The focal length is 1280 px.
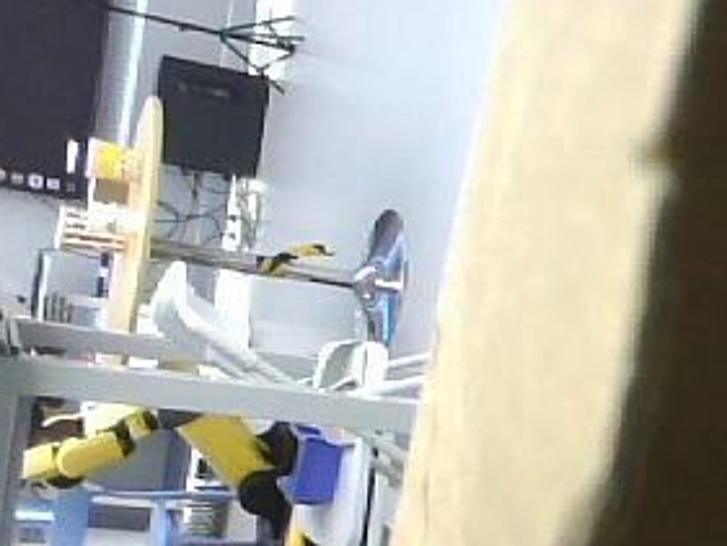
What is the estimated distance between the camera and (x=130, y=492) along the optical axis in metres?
5.043

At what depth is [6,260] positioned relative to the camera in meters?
5.735

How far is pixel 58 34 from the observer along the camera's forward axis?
568.8 centimetres

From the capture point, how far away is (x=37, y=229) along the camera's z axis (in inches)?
226.39

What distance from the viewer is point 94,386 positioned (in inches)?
70.36

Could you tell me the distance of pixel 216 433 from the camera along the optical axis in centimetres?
353.3

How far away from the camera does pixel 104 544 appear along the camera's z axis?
16.582ft

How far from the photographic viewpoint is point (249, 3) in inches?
231.68

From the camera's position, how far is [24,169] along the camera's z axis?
569.0 cm
